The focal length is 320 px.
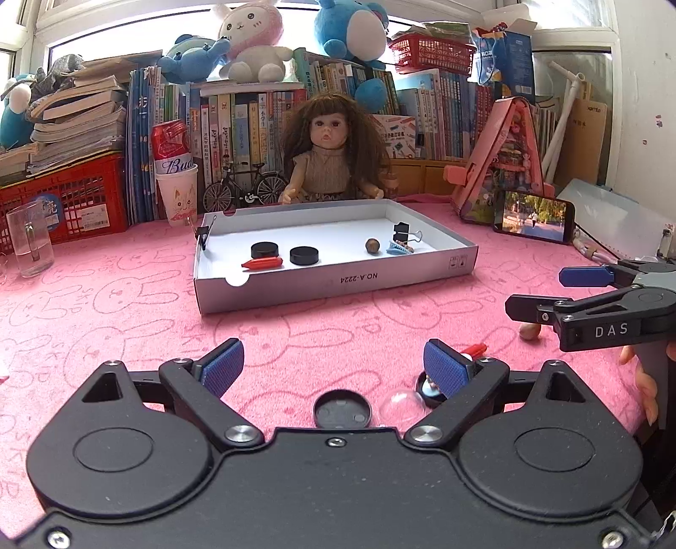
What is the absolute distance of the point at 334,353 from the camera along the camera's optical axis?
0.225 m

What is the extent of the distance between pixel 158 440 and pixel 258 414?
0.429ft

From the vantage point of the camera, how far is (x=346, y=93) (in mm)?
622

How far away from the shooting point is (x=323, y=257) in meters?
0.381

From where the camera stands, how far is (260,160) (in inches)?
23.59

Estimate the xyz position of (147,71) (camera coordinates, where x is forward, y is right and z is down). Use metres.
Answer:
(0.410, -0.338, -0.349)

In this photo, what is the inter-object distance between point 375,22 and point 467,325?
0.703 meters

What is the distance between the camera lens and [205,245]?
39.7 centimetres

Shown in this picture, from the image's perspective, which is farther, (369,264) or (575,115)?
(575,115)

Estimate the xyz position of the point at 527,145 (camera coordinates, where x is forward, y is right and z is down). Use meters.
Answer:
(0.465, 0.348, -0.220)

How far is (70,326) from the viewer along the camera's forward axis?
22.2 centimetres

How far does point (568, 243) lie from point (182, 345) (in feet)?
1.999

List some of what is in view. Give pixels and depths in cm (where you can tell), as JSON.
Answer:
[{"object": "black cap", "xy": [342, 412], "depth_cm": 17.0}, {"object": "white box lid", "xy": [338, 281], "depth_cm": 28.9}, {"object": "clear dome", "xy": [402, 408]}, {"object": "doll", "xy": [328, 152], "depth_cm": 52.7}, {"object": "glass", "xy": [28, 239]}, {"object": "red crate", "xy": [64, 194]}]

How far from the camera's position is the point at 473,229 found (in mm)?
515

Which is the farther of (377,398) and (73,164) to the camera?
(73,164)

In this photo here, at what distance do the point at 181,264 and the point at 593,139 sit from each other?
96.9 centimetres

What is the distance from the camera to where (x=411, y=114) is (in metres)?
0.658

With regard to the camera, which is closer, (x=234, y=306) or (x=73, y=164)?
(x=234, y=306)
